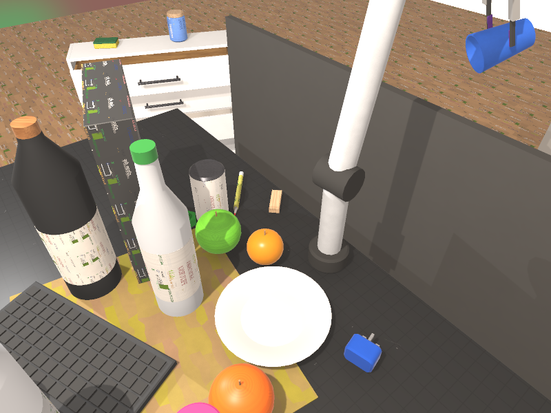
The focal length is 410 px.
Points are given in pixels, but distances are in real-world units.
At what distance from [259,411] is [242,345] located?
12.7 cm

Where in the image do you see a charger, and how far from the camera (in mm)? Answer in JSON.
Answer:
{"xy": [363, 352], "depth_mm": 579}

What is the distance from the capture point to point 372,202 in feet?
3.202

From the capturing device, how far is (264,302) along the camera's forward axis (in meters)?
0.673

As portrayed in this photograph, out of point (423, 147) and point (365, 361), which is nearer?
point (365, 361)

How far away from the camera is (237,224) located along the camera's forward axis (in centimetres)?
73.6

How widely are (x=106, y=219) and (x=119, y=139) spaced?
35.5cm

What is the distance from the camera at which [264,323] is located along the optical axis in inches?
25.37

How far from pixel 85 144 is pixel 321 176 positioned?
70.5 centimetres

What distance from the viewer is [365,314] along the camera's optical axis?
665 millimetres

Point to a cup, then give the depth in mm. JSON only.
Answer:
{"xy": [498, 44], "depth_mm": 828}

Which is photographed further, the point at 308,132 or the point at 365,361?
the point at 308,132

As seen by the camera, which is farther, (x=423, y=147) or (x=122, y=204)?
(x=423, y=147)

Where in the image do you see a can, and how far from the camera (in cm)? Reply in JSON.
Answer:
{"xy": [208, 186], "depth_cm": 74.1}

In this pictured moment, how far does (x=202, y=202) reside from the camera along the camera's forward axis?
0.768m

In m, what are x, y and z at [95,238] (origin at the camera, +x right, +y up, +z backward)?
(-0.274, -0.049, -0.620)

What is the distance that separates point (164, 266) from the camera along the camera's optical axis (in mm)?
575

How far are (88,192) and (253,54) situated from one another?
685 mm

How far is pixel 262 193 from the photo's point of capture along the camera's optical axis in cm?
89.4

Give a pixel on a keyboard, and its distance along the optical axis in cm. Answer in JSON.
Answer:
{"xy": [80, 355], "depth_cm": 58.9}

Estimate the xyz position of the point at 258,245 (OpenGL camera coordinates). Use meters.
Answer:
(-0.029, -0.067, -0.704)
